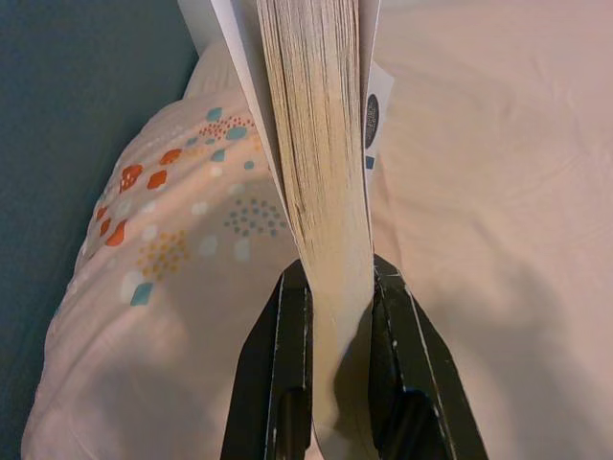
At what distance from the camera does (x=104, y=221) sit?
433 mm

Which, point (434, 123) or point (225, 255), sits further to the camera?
point (434, 123)

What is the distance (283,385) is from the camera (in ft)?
0.21

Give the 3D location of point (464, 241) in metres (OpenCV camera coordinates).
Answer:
(0.190, 0.015, 0.484)

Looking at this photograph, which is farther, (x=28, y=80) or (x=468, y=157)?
(x=468, y=157)

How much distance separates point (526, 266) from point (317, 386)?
0.44m

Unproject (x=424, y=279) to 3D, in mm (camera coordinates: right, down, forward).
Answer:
(136, 58, 466)

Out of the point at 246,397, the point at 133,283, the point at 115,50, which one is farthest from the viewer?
the point at 115,50

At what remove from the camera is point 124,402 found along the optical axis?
0.31 metres

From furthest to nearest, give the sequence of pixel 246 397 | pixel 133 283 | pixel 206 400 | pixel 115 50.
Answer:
pixel 115 50, pixel 133 283, pixel 206 400, pixel 246 397

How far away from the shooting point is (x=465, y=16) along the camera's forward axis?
79.9cm

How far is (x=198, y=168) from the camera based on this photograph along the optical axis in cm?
43.9

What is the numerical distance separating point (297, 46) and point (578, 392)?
0.43 m

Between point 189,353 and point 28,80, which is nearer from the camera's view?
point 189,353

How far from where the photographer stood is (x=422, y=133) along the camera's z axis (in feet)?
1.99

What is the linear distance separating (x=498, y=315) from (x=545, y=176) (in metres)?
0.22

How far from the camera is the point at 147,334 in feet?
1.08

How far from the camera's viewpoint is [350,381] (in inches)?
3.27

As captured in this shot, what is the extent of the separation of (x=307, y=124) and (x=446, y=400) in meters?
0.06

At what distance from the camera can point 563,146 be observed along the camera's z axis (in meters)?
0.55

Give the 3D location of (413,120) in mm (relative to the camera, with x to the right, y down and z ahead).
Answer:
(165, -175, 627)

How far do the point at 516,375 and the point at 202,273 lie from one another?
31.5 cm

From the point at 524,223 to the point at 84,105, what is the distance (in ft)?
1.83
